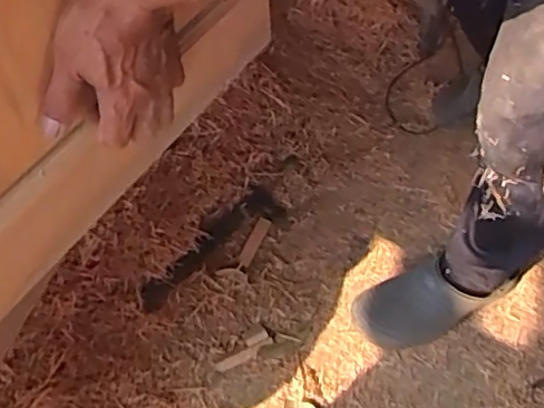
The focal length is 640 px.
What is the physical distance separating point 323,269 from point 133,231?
0.32 meters

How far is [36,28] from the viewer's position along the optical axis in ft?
1.37

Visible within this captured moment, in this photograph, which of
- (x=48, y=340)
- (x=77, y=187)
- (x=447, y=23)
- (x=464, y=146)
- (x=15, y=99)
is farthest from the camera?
(x=447, y=23)

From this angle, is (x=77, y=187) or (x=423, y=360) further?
(x=423, y=360)

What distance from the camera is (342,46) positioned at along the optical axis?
127.0 cm

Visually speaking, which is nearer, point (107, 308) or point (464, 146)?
point (107, 308)

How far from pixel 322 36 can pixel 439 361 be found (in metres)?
0.65

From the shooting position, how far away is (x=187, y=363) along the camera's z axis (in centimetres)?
99.7

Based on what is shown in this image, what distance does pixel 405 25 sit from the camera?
129.8 cm

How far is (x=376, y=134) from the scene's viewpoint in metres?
1.25

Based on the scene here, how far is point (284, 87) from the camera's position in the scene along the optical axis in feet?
3.75

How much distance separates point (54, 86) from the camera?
438 millimetres

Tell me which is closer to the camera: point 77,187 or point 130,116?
point 130,116

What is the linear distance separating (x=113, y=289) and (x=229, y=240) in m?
0.21

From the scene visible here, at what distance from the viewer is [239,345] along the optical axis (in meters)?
1.01

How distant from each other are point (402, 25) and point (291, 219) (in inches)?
19.11

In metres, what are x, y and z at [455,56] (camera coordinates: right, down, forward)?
(0.402, -0.324, 1.361)

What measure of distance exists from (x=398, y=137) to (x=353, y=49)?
20.1cm

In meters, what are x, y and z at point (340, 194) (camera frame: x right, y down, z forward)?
(0.127, -0.019, 1.169)

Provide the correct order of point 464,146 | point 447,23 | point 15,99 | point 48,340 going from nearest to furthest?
point 15,99 < point 48,340 < point 464,146 < point 447,23

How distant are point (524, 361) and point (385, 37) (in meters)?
0.66

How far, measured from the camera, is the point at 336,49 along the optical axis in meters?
1.27

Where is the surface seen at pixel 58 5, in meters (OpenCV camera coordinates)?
(-0.142, -0.133, 0.422)
